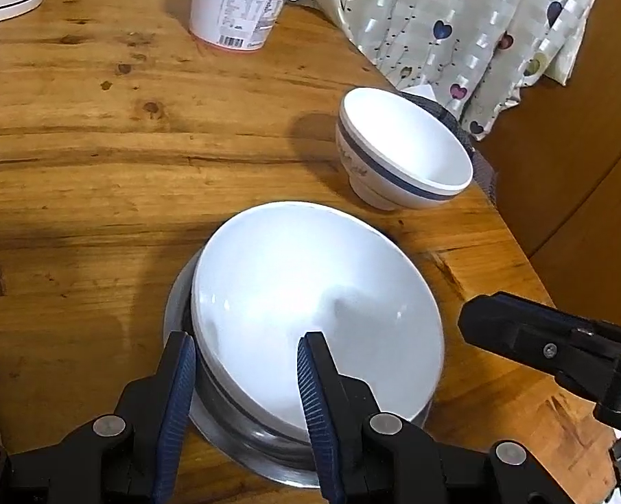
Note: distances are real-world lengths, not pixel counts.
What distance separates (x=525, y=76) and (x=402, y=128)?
740 mm

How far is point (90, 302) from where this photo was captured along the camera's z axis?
189mm

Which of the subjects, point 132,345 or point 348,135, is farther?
point 348,135

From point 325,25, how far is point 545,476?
659 millimetres

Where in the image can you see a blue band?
(405,184)

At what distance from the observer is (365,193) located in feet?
1.022

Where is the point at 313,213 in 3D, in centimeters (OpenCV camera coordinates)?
(0.1, -1.8, 19.7)

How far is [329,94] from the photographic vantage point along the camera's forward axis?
1.402 ft

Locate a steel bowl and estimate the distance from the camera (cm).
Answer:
(245, 437), 12.9 cm

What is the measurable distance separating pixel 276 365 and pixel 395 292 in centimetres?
6.6

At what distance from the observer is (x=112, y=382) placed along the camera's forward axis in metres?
0.171

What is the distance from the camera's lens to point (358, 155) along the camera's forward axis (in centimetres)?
27.5

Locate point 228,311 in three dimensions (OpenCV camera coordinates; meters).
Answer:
(-0.030, 0.022, 0.150)

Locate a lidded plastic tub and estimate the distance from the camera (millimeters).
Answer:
(239, 1), 362 millimeters

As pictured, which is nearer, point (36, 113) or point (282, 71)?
point (36, 113)

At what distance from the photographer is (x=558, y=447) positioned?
0.839 feet

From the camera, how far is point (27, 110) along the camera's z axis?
0.246 m

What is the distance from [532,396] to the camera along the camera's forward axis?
0.275 metres

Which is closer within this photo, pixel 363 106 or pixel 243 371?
pixel 243 371

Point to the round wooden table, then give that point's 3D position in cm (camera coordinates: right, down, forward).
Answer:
[5,162], at (-19.2, -5.7, 21.3)

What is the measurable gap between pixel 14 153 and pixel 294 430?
0.799 ft
